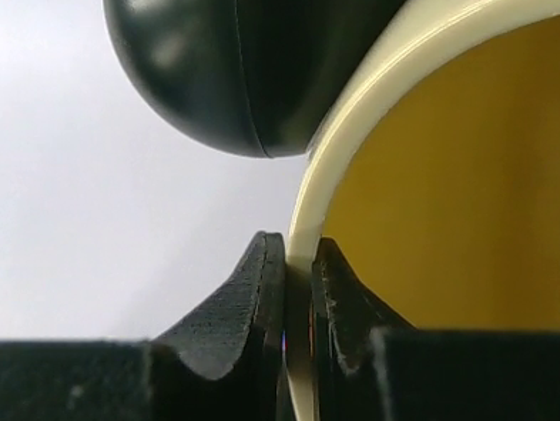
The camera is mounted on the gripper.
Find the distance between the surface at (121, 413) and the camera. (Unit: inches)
1.3 inches

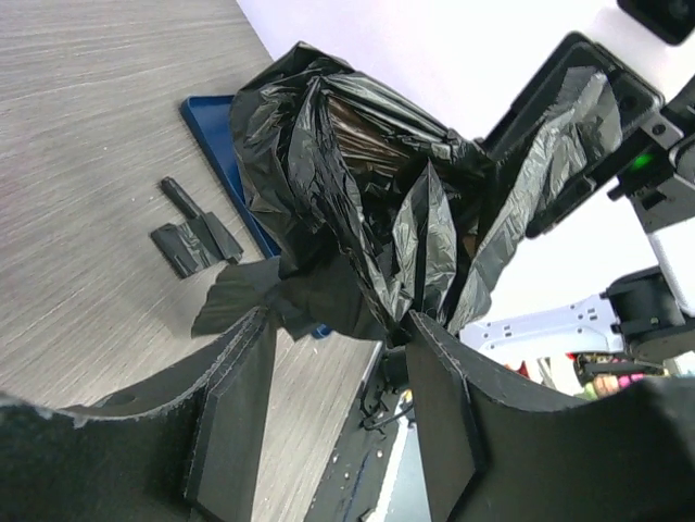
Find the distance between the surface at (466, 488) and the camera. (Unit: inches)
2.9 inches

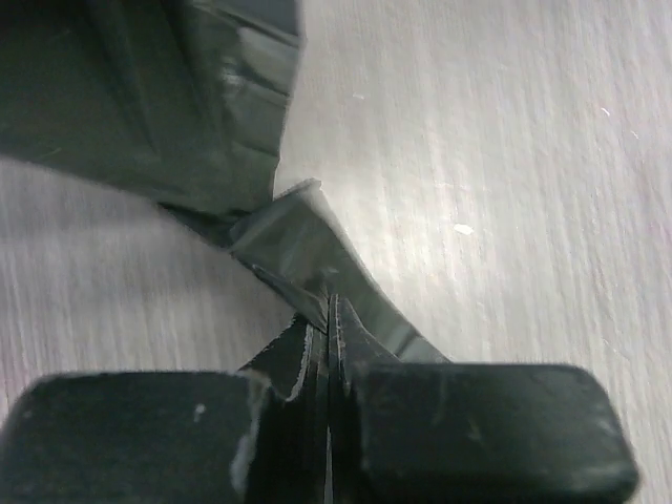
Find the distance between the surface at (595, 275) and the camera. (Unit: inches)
8.1 inches

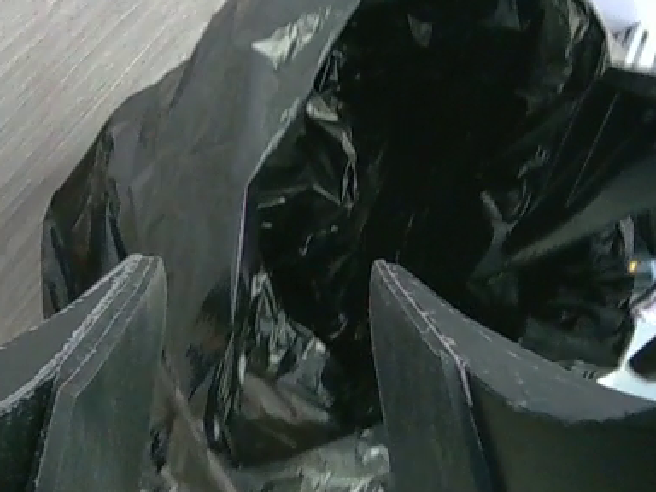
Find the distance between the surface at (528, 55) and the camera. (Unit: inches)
10.9 inches

